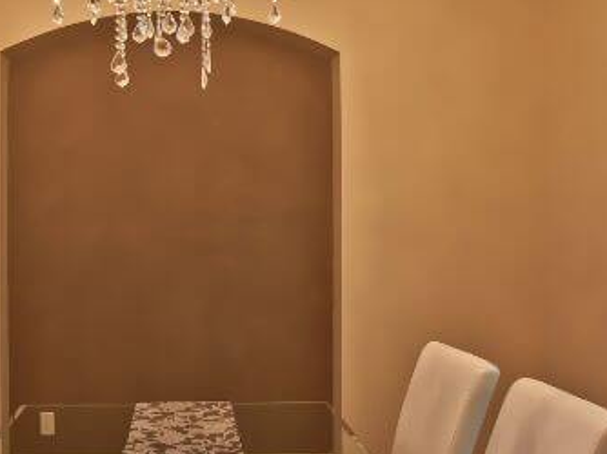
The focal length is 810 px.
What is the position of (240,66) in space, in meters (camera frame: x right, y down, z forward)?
(-0.31, -0.79, 3.93)

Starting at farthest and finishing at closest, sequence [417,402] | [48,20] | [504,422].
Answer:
[48,20] > [417,402] > [504,422]

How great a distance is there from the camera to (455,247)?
3.72m

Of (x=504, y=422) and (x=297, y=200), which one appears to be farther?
(x=297, y=200)

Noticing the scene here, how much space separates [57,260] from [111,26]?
45.7 inches

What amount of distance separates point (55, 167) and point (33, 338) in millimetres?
845

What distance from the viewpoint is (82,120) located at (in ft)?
12.5

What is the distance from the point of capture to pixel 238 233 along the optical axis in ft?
13.0

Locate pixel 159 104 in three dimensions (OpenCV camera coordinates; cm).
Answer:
(-71, -60, 389)

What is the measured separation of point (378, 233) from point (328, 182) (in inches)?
19.1

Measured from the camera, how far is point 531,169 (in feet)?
12.4

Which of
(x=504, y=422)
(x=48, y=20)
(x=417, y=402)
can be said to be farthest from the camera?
(x=48, y=20)

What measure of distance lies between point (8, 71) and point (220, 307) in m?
1.52

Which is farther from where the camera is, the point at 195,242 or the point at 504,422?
the point at 195,242

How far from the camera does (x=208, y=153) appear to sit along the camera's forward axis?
393cm

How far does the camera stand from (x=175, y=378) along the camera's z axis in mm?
3915

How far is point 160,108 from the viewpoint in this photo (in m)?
3.89

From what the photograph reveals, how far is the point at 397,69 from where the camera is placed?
12.0 ft

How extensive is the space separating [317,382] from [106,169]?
1471mm

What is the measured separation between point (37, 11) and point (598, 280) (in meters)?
2.58

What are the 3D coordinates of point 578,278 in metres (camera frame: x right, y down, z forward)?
(1.10, 0.21, 3.51)

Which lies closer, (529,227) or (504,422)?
(504,422)

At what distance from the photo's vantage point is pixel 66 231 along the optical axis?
3835 millimetres
